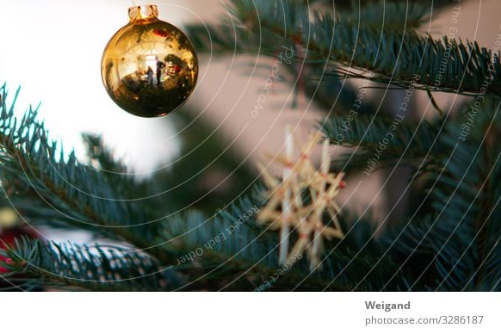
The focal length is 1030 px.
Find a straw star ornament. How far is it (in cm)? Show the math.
Location: (302, 201)
Opposite edges: (288, 127), (311, 267)
Size in pixels = sqrt((311 - 288)^2 + (267 - 127)^2) = 142 px
Actual size ≈ 6.3 cm
Distance from the camera = focal length * actual size / size in pixels = 1030 * 6.3 / 142 = 45.7 cm
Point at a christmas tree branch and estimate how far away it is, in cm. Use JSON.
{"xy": [21, 139], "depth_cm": 39.4}
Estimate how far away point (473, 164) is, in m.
0.405
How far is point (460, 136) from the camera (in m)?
0.401
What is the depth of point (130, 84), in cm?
42.3
